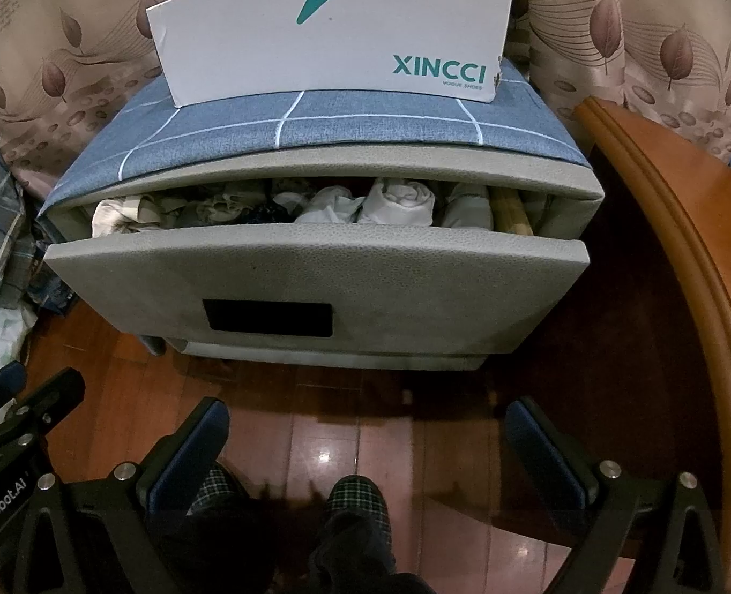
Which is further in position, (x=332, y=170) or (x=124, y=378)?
(x=124, y=378)

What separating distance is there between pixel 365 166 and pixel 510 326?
0.171m

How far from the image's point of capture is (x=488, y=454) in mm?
495

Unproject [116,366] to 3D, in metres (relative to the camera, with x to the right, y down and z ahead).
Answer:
(-0.586, 0.159, 0.595)

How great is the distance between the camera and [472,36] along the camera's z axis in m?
0.174

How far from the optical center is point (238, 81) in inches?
8.63

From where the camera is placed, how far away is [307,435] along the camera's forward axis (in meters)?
0.532

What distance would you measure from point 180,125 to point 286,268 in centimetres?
15.9

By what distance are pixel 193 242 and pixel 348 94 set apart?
0.159 metres

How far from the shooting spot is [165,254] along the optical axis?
18.5 cm

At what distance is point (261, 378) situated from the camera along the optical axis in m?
0.587

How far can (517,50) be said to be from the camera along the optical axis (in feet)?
1.205

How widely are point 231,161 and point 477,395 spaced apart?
1.768ft

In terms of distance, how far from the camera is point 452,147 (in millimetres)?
186

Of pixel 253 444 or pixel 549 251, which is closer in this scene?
pixel 549 251

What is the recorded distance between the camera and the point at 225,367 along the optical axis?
1.965ft

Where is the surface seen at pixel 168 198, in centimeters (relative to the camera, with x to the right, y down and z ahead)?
(-18.6, -9.4, 25.8)

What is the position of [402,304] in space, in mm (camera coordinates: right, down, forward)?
(26, 5, 226)

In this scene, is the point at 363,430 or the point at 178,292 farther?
the point at 363,430

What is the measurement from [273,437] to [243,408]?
3.21 inches

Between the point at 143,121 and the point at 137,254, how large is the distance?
0.158m
